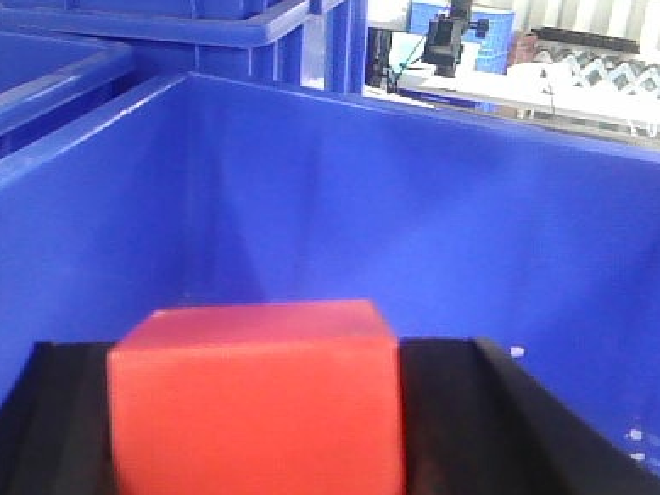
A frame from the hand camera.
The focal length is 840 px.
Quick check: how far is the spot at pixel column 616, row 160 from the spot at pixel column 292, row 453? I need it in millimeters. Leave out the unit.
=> 412
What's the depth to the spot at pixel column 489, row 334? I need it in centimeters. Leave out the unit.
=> 53.4
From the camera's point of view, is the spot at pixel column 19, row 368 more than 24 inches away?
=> no
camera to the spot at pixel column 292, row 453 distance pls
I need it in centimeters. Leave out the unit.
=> 9.7
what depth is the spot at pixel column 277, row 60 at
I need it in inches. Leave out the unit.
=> 22.8
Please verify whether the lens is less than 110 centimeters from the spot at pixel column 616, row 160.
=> yes
